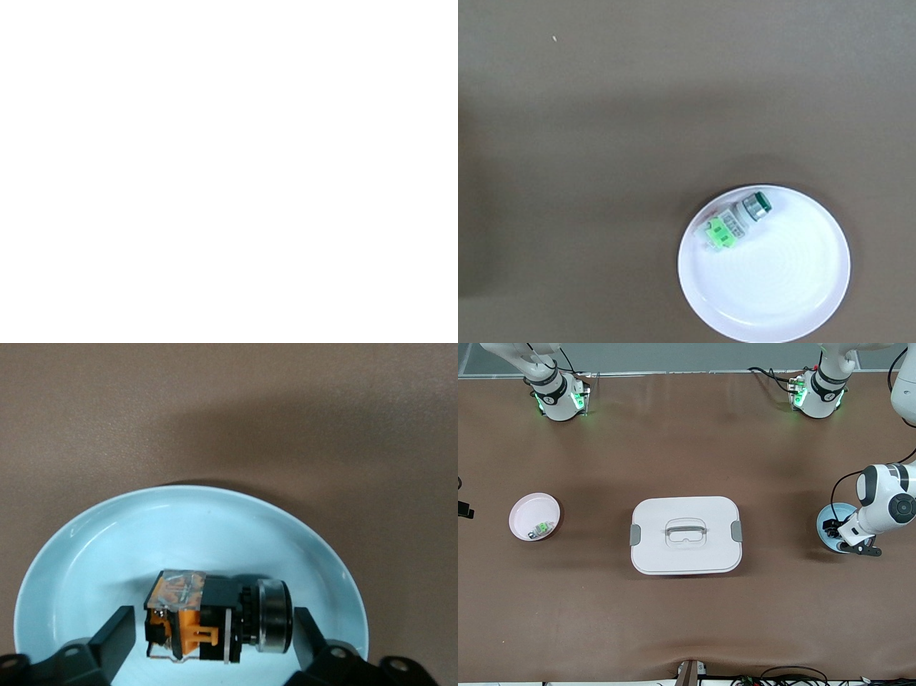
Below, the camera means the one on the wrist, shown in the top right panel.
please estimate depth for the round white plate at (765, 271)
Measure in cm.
52.4

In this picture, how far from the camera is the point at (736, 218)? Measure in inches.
19.2

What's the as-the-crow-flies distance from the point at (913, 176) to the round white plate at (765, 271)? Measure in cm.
18.8

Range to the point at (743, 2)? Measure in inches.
18.4

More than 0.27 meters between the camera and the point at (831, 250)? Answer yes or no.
yes

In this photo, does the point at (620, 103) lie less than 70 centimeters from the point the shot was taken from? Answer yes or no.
yes

